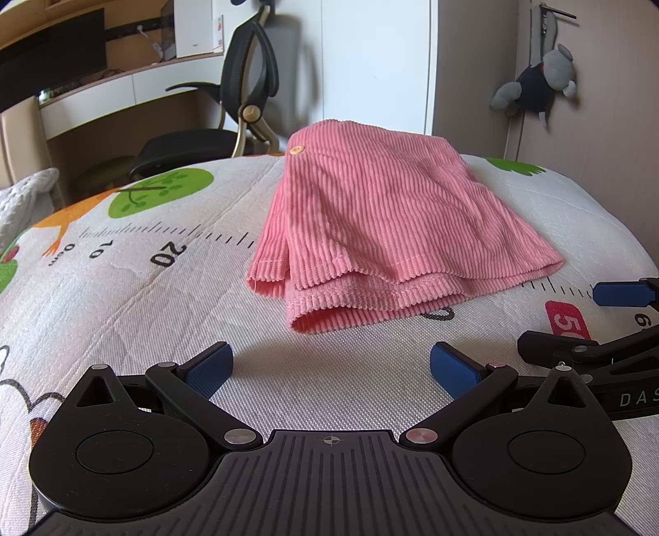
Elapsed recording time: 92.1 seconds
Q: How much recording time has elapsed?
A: 92.1 seconds
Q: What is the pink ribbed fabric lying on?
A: It is lying on the white padded surface printed with trees and numbers.
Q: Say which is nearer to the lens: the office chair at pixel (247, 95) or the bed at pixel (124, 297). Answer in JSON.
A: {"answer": "bed"}
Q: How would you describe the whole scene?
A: The view looks over a black gripper with blue-padded fingers toward a pale padded surface printed with trees, animals and ruler-like numbers, where a pink ribbed cloth item is lying. Part of another black gripper comes in from the right. Behind, there is a white and brown desk, a black office chair, pale cabinets and a soft toy hanging by a door.
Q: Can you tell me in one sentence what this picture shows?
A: A folded pink ribbed cloth item lies on a white printed padded surface in front of a black robotic gripper, with a desk and an office chair in the background.
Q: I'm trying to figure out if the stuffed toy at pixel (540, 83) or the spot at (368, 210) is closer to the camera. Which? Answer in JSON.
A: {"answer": "spot at (368, 210)"}
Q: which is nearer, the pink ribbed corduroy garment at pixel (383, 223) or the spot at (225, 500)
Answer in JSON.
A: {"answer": "spot at (225, 500)"}
